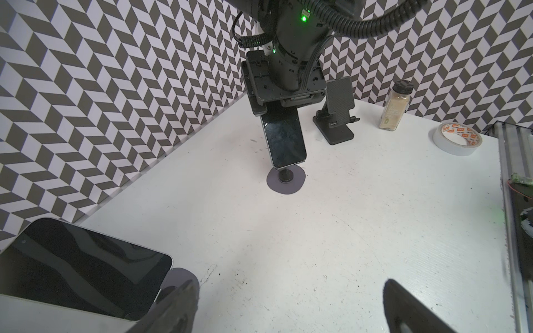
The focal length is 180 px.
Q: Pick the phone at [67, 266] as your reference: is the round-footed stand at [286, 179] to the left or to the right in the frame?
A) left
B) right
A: B
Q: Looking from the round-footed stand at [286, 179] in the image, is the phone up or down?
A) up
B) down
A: B
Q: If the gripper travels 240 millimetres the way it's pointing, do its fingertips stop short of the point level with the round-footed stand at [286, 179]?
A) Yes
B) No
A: A
